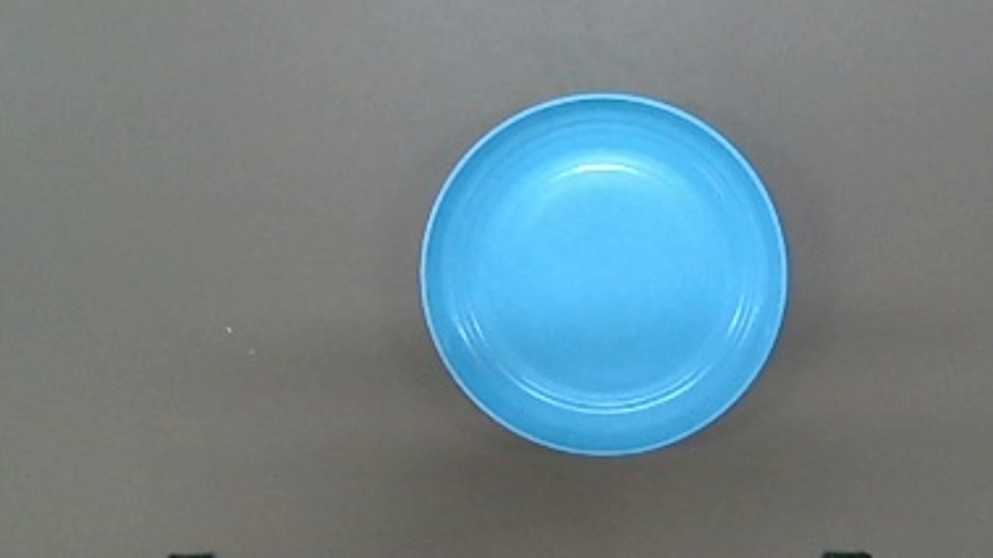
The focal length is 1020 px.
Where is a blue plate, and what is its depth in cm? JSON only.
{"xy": [606, 271], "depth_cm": 56.4}
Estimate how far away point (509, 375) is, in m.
0.565
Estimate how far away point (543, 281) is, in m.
0.566
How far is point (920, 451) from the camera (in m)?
0.576
